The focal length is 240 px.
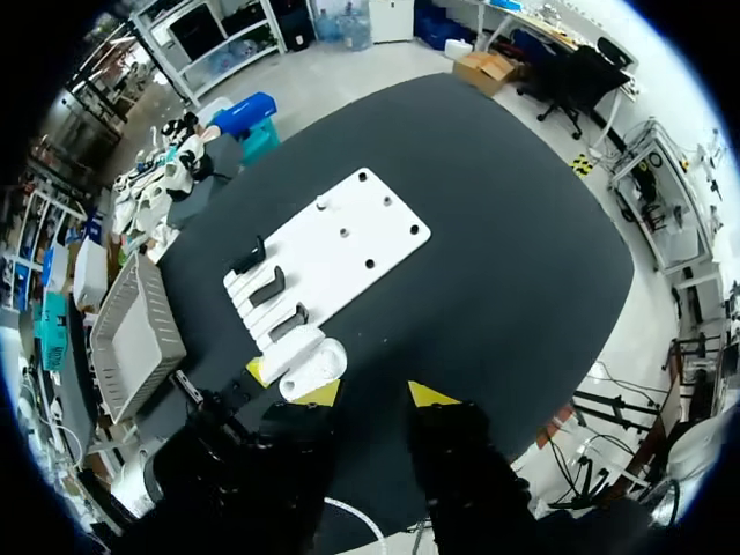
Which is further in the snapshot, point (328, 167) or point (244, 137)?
point (244, 137)

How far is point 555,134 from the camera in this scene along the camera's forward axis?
121.3 centimetres

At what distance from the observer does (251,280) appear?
1.115 feet

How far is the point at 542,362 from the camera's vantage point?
30.2 cm

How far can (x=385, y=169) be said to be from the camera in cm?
36.8

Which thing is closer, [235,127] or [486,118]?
[486,118]

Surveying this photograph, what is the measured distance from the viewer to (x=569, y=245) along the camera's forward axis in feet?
1.085

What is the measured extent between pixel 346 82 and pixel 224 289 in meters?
1.990

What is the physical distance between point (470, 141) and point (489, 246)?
0.218 metres

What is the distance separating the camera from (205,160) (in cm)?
53.0

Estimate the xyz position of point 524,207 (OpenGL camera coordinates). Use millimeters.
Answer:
(256, 142, -346)

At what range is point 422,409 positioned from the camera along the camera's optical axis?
80 millimetres

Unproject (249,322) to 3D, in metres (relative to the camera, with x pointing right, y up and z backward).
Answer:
(-0.188, -0.047, -0.329)

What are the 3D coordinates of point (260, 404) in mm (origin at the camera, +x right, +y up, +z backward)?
(-174, -173, -313)

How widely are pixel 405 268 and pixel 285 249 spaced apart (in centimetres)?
18.0

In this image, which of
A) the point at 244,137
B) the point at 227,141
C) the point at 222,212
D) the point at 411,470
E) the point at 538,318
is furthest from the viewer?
the point at 244,137

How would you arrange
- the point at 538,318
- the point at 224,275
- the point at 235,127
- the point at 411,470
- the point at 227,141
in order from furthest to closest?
the point at 235,127
the point at 227,141
the point at 224,275
the point at 538,318
the point at 411,470

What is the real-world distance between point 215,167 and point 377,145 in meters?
0.542

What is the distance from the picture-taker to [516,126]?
379 mm

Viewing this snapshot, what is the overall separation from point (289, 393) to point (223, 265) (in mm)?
319

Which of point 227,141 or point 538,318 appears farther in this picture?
point 227,141

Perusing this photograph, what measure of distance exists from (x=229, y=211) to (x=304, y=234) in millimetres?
178

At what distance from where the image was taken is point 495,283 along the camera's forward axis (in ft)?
1.075
